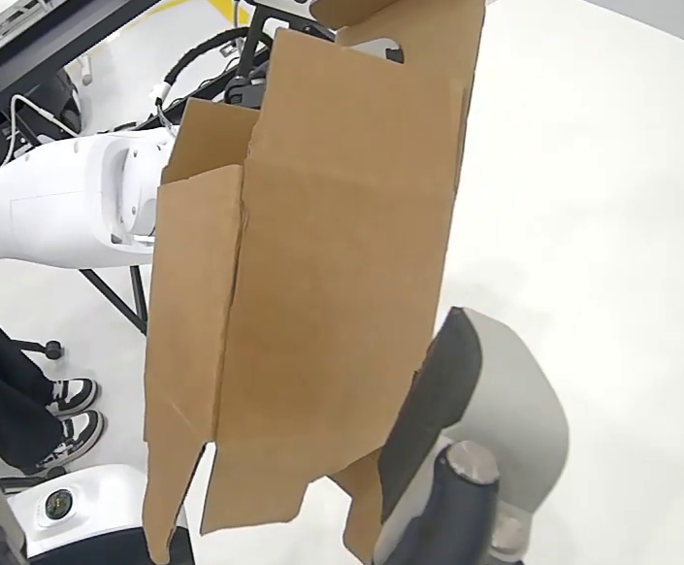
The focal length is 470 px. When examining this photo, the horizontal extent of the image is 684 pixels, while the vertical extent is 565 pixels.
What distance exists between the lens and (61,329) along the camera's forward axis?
1273 mm

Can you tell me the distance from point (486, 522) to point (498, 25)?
0.653 meters

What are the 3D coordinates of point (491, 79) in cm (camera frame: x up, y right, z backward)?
(21.7, 15.8, -55.5)

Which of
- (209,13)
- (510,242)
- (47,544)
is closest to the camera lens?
(510,242)

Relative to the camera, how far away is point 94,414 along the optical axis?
0.998 meters

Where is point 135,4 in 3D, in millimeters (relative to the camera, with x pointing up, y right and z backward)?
(457, -331, -711)

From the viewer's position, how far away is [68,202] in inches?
13.02

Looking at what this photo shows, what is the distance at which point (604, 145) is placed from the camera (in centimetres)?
46.4

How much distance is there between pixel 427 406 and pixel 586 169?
0.419 meters

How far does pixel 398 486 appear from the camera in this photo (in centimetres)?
9.0

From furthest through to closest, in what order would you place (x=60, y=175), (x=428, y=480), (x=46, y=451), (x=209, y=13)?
(x=209, y=13) > (x=46, y=451) > (x=60, y=175) > (x=428, y=480)

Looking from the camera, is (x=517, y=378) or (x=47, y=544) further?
(x=47, y=544)

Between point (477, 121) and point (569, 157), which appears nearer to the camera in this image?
point (569, 157)

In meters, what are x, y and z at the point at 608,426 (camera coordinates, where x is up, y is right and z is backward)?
(-0.090, 0.161, -0.331)

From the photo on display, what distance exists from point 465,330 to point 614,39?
0.570 m

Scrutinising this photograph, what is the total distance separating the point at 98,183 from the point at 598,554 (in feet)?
1.304

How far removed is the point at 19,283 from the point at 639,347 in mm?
1722

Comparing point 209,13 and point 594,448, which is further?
point 209,13

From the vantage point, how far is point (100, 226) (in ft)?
1.093

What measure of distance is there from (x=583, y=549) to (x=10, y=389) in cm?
92.3

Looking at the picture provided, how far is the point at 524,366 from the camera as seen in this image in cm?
9.4

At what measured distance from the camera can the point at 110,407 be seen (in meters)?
1.062

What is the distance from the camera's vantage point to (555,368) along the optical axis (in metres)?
0.360
